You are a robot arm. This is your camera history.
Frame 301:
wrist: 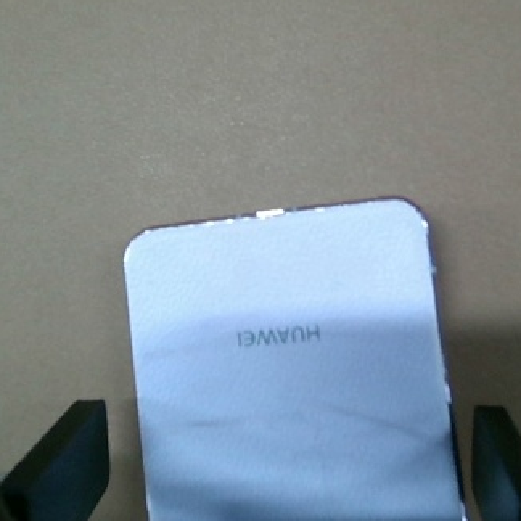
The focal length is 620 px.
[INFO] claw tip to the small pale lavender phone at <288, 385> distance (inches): 0.8
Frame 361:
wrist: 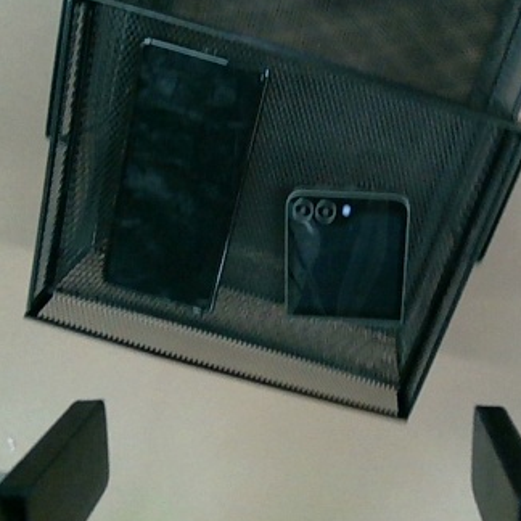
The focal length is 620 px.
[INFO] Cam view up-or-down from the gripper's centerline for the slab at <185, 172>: up
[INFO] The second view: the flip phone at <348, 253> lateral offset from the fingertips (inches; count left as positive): -0.8
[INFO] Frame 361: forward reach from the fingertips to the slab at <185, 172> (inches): 7.9
